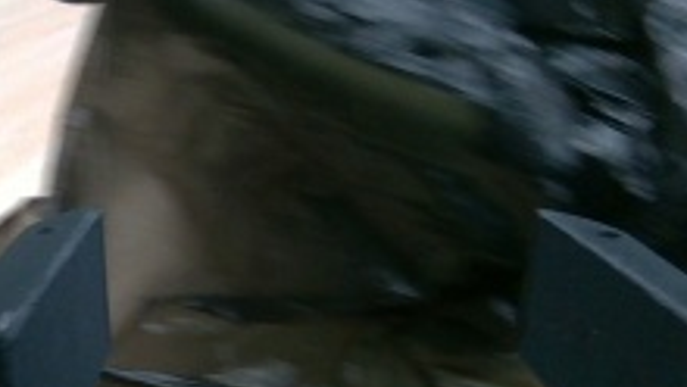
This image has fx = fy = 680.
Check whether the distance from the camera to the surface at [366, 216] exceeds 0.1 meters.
yes
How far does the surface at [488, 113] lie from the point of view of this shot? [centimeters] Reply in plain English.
The distance between the lens and the surface at [488, 113] is 13.4 centimeters.
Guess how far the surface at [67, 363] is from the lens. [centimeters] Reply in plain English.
From the viewpoint of this photo, the surface at [67, 363] is 8.0 centimeters away.
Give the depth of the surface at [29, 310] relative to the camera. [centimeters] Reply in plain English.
Relative to the camera, the surface at [29, 310] sits at a depth of 6.9 centimeters.
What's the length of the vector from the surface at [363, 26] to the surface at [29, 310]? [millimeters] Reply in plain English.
The vector from the surface at [363, 26] to the surface at [29, 310] has a length of 90 millimeters.
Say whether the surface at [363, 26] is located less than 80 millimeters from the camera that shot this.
no
